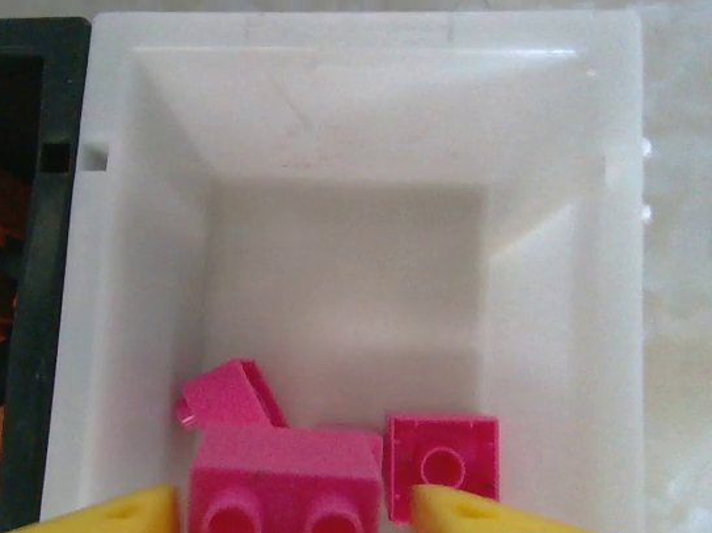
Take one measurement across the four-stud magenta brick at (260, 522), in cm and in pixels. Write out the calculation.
Physical size: about 3.0 cm
Edges: (186, 521), (378, 525)
Size in pixels = sqrt((378 - 186)^2 + (525 - 521)^2) = 192 px
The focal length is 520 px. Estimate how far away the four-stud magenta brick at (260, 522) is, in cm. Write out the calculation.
Depth = focal length * physical size / size in pixels = 520 * 3.0 / 192 = 8.1 cm
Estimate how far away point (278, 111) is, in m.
0.137
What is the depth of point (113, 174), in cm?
11.4
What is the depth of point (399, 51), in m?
0.113
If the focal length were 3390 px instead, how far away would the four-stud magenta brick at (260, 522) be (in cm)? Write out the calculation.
Depth = focal length * physical size / size in pixels = 3390 * 3.0 / 192 = 53.0 cm
